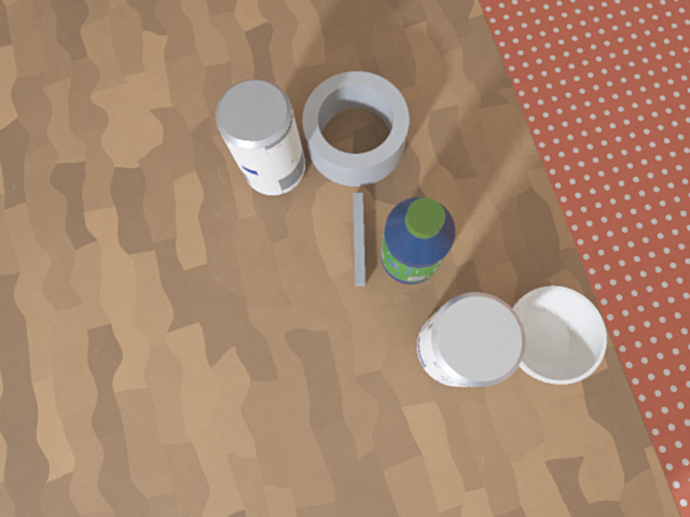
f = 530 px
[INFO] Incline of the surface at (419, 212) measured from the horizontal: 0 degrees
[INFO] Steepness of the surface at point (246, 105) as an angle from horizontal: 0 degrees
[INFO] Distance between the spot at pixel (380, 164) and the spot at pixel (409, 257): 12.1 cm
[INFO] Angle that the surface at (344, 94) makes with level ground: 90 degrees
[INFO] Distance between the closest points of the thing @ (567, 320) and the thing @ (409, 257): 7.7 cm
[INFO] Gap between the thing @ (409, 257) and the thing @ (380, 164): 5.7 cm
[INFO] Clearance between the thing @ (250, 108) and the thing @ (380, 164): 0.6 cm
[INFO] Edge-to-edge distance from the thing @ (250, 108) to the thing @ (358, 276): 5.8 cm
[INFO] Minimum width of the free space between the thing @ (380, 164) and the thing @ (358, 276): 1.2 cm
